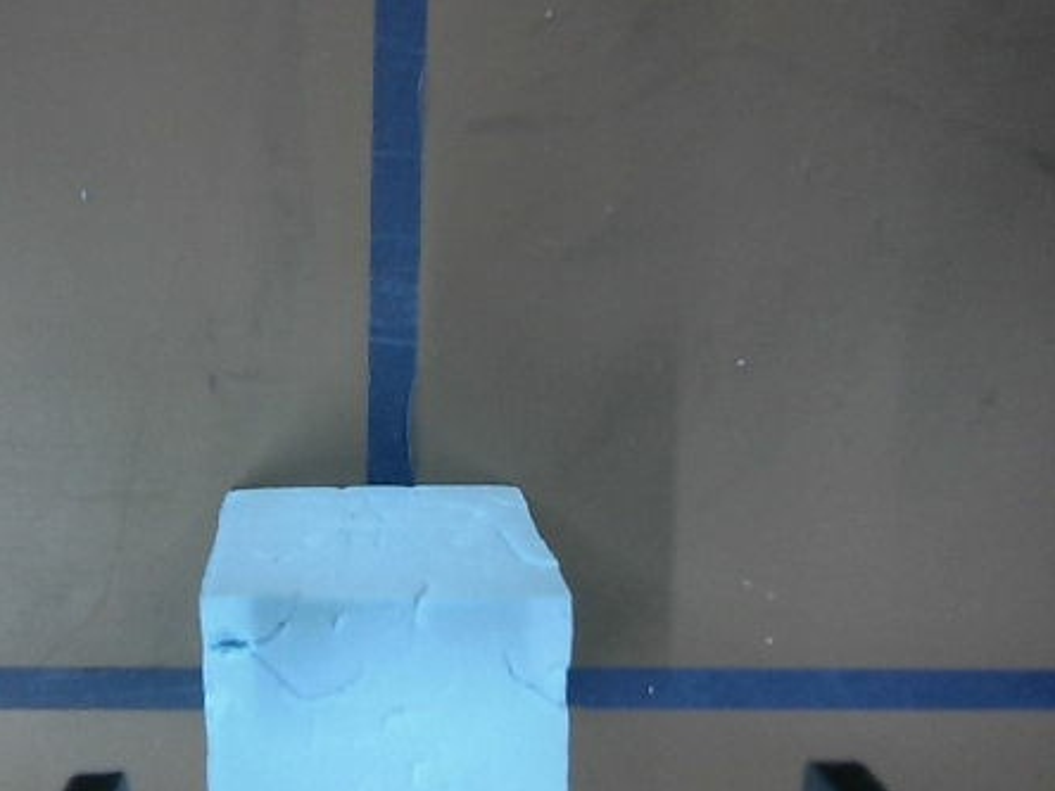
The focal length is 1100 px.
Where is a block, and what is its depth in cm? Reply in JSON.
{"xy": [386, 621], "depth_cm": 17.4}
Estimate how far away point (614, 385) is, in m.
0.226
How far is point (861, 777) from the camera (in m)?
0.138
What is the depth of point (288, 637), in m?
0.174
